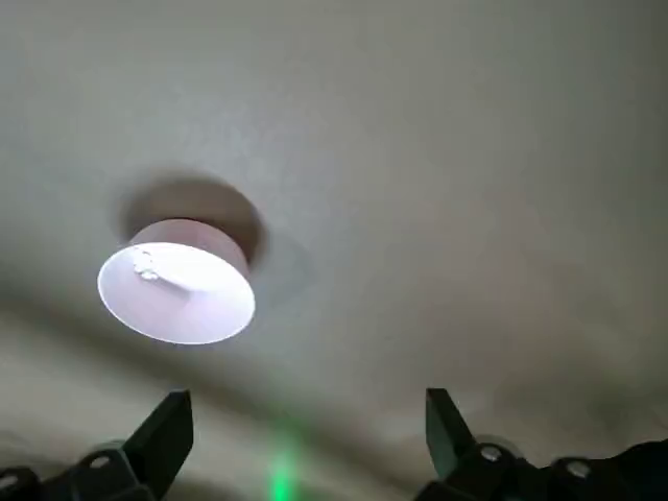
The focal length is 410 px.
Estimate the distance between the camera and the pink bowl at <179, 293>. Approximately 367 mm
Estimate the distance between the camera and point <75, 165>. Approximately 294 mm
Estimate the distance between the camera and point <414, 227>. Approximately 343 mm
Estimate the distance between the camera and point <87, 277>. Approximately 369 mm
Estimate the distance between the camera and point <200, 384>. Approximately 496 mm
Estimate the distance between the camera and point <55, 471>. Approximately 653 mm
Estimate the camera's range to point <372, 327>. Approximately 431 mm
